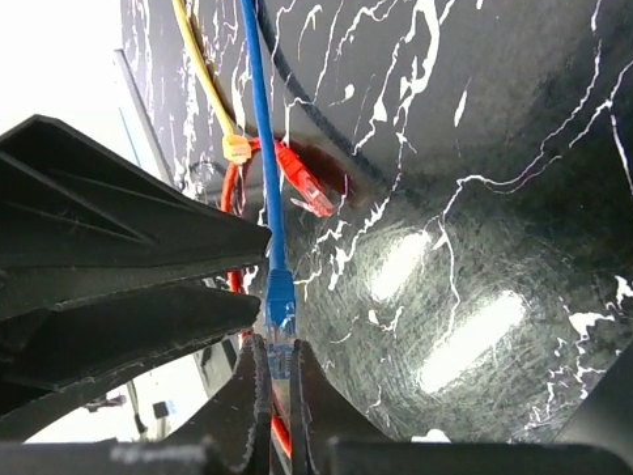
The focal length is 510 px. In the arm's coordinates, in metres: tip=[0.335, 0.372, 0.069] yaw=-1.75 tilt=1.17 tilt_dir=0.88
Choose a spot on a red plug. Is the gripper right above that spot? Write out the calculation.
Red plug: at (297, 173)
Spot straight below the gripper: (282, 347)
Offset right in the picture ≈ -0.083 m (as if seen from straight overhead; perspective puts the point's pixel right of the landing spot)
Offset up in the picture ≈ 0.031 m
Picture right, in the arm's axes = (cos(yaw), sin(yaw)) = (cos(-1.75), sin(-1.75)) = (-0.178, -0.984)
Picture up, in the arm's axes = (-sin(yaw), cos(yaw)) = (0.984, -0.178)
Move = offset right * picture right + offset up * picture up = -0.083 * (-0.178, -0.984) + 0.031 * (0.984, -0.178) = (0.045, 0.076) m
Target = tip + move = (0.335, 0.372) + (0.045, 0.076) = (0.380, 0.448) m
Length of the move = sqrt(0.045^2 + 0.076^2) = 0.088 m
Lined up (within 0.02 m)? 0.088 >= 0.02, so no
